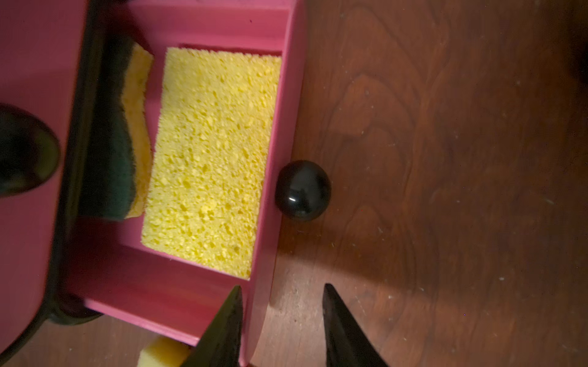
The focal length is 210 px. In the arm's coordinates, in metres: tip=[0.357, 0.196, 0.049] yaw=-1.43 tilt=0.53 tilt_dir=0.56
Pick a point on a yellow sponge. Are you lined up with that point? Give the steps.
Yellow sponge: at (209, 159)
Going straight down, the gripper lands at: (299, 266)
Gap right in the image ≈ -0.051 m
Gap up in the image ≈ 0.063 m
Image right, in the arm's axes = (cos(yaw), sin(yaw)) = (cos(-1.43), sin(-1.43)) = (0.140, -0.990)
Image up, in the arm's axes = (-sin(yaw), cos(yaw)) = (0.990, 0.140)
Move = gap right × image right + gap up × image up = -0.051 × (0.140, -0.990) + 0.063 × (0.990, 0.140) = (0.055, 0.059) m
New position = tip + move = (0.357, 0.196) + (0.055, 0.059) = (0.412, 0.255) m
Length of the move = √(0.055² + 0.059²) = 0.081 m
Lined up (within 0.02 m)? 0.081 ≥ 0.02, so no
